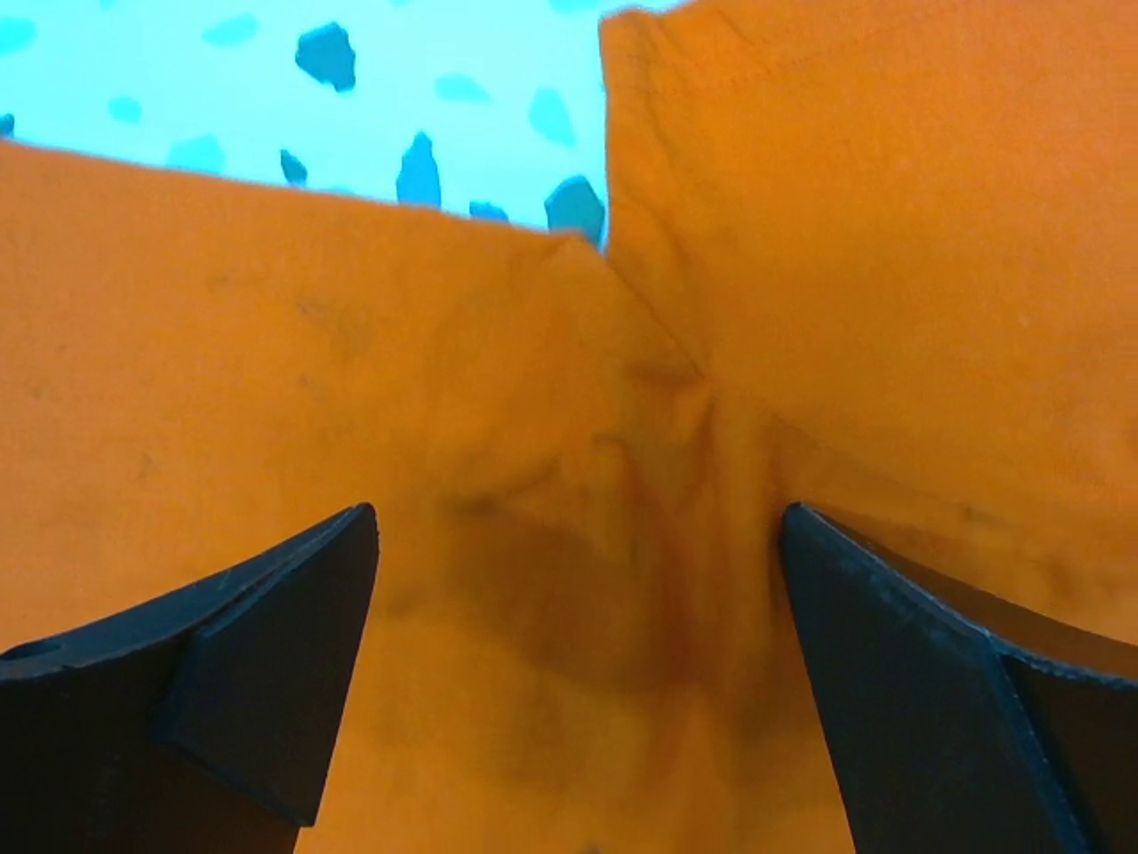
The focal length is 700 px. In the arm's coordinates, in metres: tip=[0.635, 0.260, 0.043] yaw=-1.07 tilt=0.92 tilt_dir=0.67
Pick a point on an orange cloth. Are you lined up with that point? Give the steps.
Orange cloth: pixel (859, 306)
Where the gripper would land if lowered vertically: (589, 517)
Error right in the image ≈ 0.058 m
Error up in the image ≈ 0.044 m
Image right, in the arm's axes = (cos(yaw), sin(yaw)) = (cos(-1.07), sin(-1.07)) = (0.480, -0.877)
Image up, in the arm's axes = (-sin(yaw), cos(yaw)) = (0.877, 0.480)
Move = error right * image right + error up * image up = 0.058 * (0.480, -0.877) + 0.044 * (0.877, 0.480) = (0.066, -0.030) m
Goal = tip + move = (0.635, 0.260) + (0.066, -0.030) = (0.701, 0.230) m
Length of the move = sqrt(0.066^2 + (-0.030)^2) = 0.072 m
Lined up (within 0.02 m)? 0.072 >= 0.02, so no
